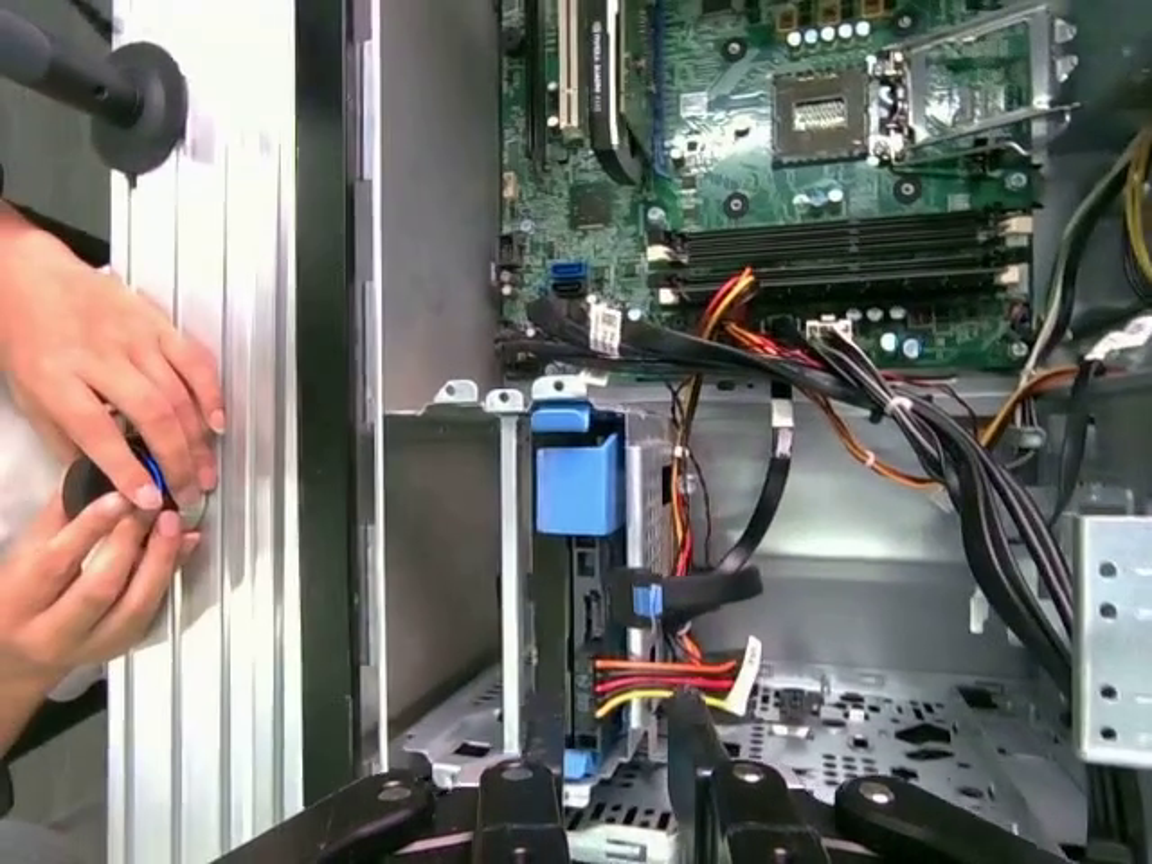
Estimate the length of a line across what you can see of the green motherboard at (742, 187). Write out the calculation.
Real span: about 24.1 cm
Edge pixels: (503, 187), (1035, 187)
Apparent span = 1035 - 503 = 532 px
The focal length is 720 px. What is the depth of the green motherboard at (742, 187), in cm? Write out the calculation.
Depth = focal length * real span / apparent span = 720 * 24.1 / 532 = 32.6 cm
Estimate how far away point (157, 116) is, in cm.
44.9
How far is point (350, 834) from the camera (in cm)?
9.5
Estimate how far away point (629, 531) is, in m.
0.223
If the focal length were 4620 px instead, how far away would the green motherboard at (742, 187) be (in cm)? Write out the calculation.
Depth = focal length * real span / apparent span = 4620 * 24.1 / 532 = 209.3 cm
